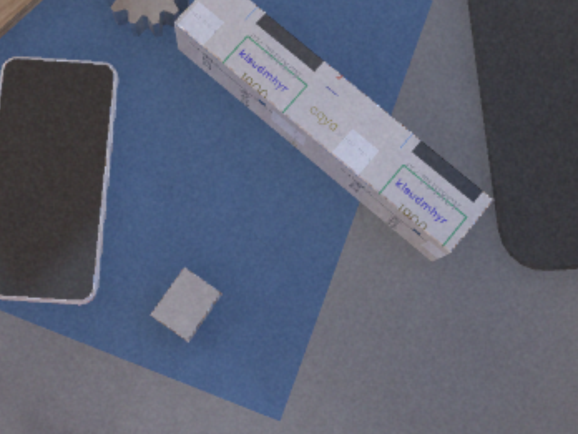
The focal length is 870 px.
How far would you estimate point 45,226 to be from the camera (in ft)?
1.589

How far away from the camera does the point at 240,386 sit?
0.486 metres

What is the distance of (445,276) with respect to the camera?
504 mm

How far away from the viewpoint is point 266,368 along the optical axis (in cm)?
48.9

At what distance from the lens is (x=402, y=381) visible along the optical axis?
49.3 cm

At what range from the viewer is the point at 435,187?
18.35 inches
